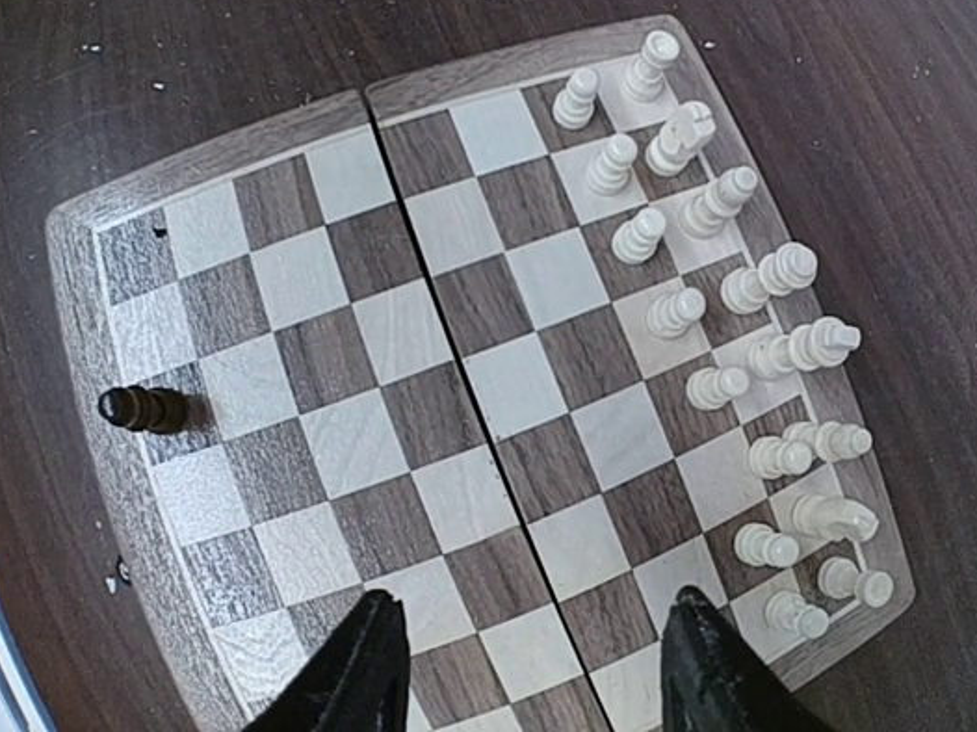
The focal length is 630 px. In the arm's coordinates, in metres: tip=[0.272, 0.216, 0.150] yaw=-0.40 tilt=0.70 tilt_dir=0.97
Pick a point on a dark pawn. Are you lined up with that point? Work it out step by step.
Dark pawn: at (136, 407)
Going straight down, the gripper lands at: (480, 536)
Offset right in the picture ≈ -0.108 m
Offset up in the picture ≈ 0.038 m
Picture right, in the arm's axes = (cos(yaw), sin(yaw)) = (cos(-0.40), sin(-0.40)) = (0.921, -0.389)
Picture up, in the arm's axes = (-sin(yaw), cos(yaw)) = (0.389, 0.921)
Move = offset right · picture right + offset up · picture up = -0.108 · (0.921, -0.389) + 0.038 · (0.389, 0.921) = (-0.085, 0.077) m
Goal = tip + move = (0.272, 0.216) + (-0.085, 0.077) = (0.187, 0.293) m
Distance to move = √((-0.085)² + 0.077²) = 0.115 m
Lined up (within 0.02 m)? 0.115 ≥ 0.02, so no
